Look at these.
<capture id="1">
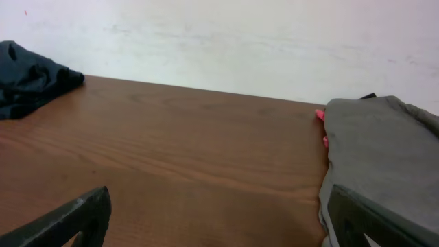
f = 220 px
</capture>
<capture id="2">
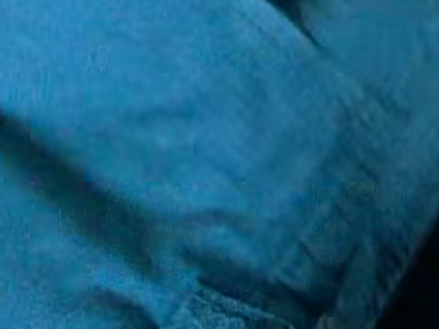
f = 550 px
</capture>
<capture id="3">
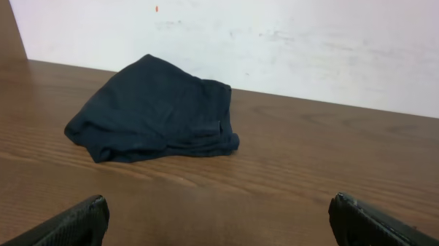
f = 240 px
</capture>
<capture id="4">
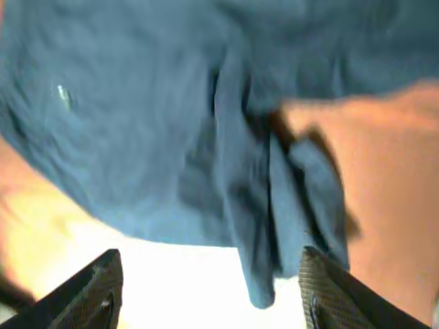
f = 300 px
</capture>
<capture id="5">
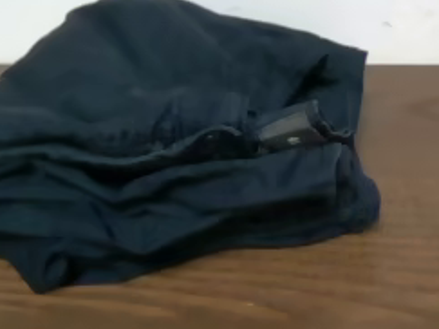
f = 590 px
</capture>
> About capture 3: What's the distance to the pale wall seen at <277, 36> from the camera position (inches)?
21.5 inches
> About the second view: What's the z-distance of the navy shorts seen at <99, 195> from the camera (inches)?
8.5 inches
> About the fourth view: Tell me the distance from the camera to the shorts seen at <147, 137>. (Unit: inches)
12.6 inches
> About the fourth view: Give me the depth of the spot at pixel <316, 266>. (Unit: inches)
3.2 inches
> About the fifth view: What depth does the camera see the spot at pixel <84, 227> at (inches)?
13.5 inches
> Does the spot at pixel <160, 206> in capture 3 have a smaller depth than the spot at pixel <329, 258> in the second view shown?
No
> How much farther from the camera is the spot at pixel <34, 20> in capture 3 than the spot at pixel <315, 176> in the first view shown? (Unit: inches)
8.7 inches
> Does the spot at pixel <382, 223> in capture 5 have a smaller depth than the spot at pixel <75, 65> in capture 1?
Yes
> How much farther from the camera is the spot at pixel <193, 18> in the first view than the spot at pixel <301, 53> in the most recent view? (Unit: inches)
3.4 inches
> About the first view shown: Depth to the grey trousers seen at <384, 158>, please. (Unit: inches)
14.0 inches
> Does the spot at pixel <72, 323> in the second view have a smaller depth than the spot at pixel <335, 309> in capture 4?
No
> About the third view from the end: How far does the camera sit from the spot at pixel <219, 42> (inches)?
22.2 inches
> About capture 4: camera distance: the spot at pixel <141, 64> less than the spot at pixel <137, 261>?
Yes
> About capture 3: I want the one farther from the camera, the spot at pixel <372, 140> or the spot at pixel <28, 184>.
The spot at pixel <372, 140>
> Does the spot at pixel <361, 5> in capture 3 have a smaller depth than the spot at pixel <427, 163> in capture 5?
No
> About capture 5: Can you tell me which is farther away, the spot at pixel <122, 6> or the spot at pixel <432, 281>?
The spot at pixel <122, 6>
